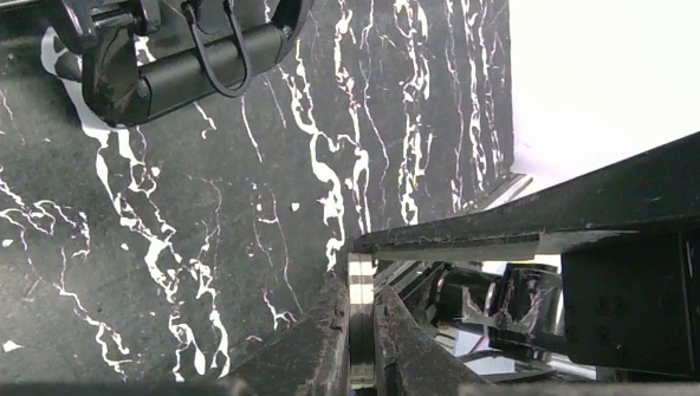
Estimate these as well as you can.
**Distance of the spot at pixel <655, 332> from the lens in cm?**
about 13.6 cm

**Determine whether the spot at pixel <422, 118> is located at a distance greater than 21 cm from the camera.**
yes

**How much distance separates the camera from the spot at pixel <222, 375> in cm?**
about 30.0 cm

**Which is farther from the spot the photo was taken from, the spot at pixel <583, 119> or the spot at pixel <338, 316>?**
the spot at pixel <583, 119>

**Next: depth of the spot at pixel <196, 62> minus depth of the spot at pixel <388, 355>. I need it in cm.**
about 15.8 cm

